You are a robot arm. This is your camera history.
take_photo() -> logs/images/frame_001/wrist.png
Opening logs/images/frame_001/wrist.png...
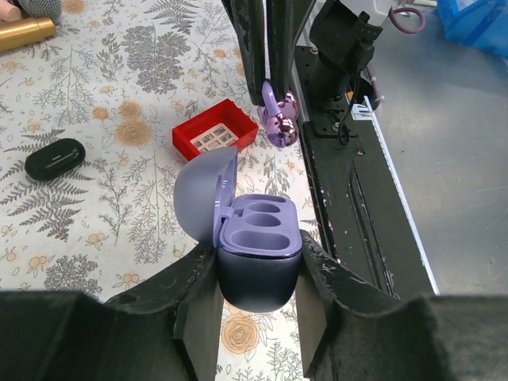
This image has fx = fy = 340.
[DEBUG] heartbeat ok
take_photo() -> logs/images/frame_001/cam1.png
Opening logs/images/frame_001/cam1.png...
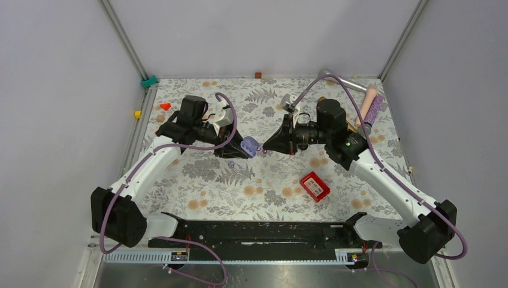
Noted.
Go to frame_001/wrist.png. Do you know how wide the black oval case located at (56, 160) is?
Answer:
3.8 centimetres, roughly.
